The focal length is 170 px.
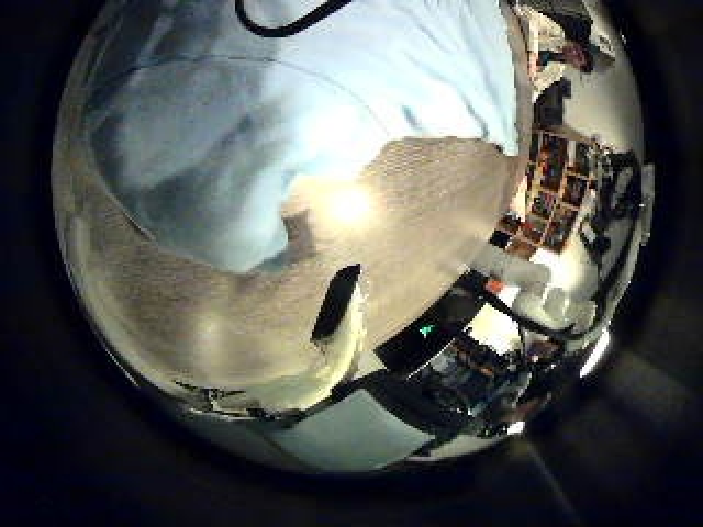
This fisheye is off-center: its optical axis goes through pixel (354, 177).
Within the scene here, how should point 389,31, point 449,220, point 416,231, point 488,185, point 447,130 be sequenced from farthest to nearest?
point 488,185 > point 449,220 > point 416,231 > point 447,130 > point 389,31

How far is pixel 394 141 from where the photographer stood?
90mm

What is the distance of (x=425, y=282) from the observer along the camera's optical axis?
6.72 inches

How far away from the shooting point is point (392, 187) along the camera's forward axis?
9.8cm

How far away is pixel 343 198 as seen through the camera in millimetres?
82

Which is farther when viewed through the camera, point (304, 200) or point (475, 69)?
point (475, 69)

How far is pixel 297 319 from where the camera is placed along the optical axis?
0.286 ft

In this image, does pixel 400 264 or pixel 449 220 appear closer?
pixel 400 264

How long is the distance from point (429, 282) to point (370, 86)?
224 mm

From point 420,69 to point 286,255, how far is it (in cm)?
12.3

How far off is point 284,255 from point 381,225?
59mm

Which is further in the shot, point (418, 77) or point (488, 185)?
point (488, 185)

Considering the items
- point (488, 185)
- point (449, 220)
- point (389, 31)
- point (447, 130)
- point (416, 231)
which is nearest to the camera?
point (389, 31)

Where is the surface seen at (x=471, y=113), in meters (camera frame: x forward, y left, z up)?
(0.110, -0.094, 0.052)

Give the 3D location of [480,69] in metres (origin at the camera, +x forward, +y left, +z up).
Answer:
(0.118, -0.124, 0.107)

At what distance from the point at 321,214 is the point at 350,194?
17 millimetres

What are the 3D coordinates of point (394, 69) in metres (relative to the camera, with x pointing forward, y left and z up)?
(0.072, -0.020, 0.054)

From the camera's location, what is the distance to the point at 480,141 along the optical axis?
15.2cm

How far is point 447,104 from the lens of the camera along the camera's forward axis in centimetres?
9.2

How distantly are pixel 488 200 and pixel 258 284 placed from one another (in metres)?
0.311

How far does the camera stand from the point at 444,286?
0.749 feet

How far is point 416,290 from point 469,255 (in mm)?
160

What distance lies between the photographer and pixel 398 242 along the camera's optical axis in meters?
0.117
